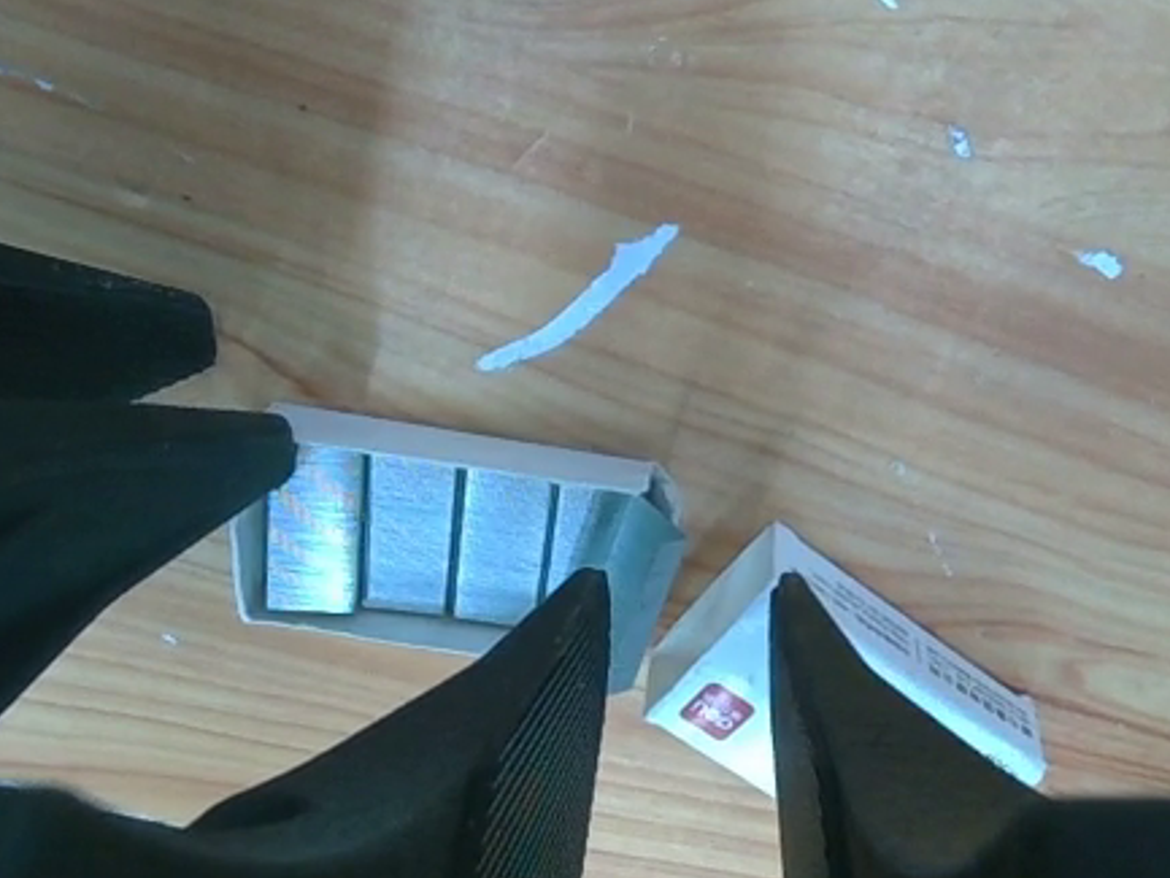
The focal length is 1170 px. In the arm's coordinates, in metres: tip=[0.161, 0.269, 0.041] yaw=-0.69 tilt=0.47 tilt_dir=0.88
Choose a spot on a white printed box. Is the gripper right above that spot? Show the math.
White printed box: pixel (706, 663)
Where the gripper would land: (691, 523)
Offset right in the image ~ 0.003 m
Offset up in the image ~ -0.017 m
Image right, in the arm's axes = (cos(yaw), sin(yaw)) = (cos(-0.69), sin(-0.69)) = (0.771, -0.637)
Image up, in the arm's axes = (-sin(yaw), cos(yaw)) = (0.637, 0.771)
Move = offset right * image right + offset up * image up = 0.003 * (0.771, -0.637) + (-0.017) * (0.637, 0.771) = (-0.009, -0.015) m
Target = tip + move = (0.161, 0.269) + (-0.009, -0.015) = (0.152, 0.254) m
Distance to move = sqrt((-0.009)**2 + (-0.015)**2) = 0.017 m
Lined up (within 0.02 m)? 0.017 < 0.02, so yes
